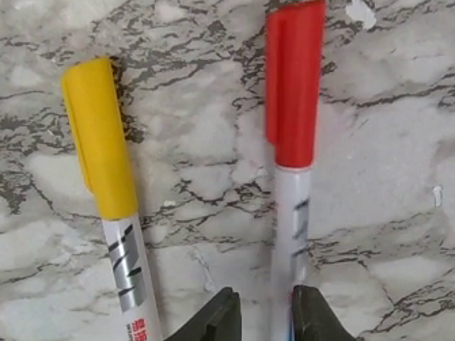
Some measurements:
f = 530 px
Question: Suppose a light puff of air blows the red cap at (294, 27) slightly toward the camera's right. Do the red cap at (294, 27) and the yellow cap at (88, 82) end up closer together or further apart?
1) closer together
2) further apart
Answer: 2) further apart

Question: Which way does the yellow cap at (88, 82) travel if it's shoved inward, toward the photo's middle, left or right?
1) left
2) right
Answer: 2) right

